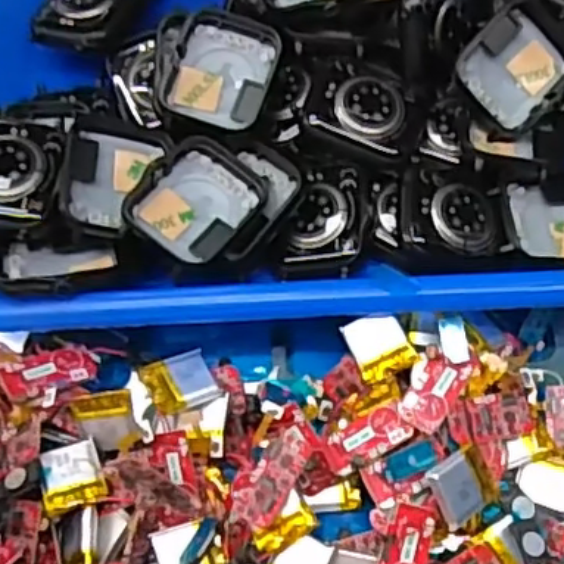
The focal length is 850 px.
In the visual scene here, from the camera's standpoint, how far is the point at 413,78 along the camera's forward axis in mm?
302

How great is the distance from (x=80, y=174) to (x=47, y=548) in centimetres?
12.0

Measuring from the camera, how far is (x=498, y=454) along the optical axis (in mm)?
264

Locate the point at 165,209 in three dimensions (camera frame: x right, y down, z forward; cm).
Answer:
(-3.8, -2.4, 28.8)

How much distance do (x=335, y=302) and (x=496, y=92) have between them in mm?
100

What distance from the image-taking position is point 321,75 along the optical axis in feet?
1.000

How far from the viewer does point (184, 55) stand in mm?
304

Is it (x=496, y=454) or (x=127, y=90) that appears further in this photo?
(x=127, y=90)

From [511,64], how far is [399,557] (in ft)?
0.572

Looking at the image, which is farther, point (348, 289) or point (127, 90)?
point (127, 90)

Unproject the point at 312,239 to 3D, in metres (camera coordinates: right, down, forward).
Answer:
(0.011, -0.015, 0.290)

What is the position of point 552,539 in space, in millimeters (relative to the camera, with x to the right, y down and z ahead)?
(84, 80, 260)

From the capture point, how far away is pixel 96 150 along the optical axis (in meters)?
0.296

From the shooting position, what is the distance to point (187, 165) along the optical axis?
293 mm

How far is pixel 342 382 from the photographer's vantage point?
10.91 inches

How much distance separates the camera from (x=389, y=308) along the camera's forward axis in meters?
0.266

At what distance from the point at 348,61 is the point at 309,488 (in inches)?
5.84

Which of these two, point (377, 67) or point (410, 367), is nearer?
point (410, 367)

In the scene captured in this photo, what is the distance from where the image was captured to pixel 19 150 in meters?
0.288

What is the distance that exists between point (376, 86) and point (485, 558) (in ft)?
0.529
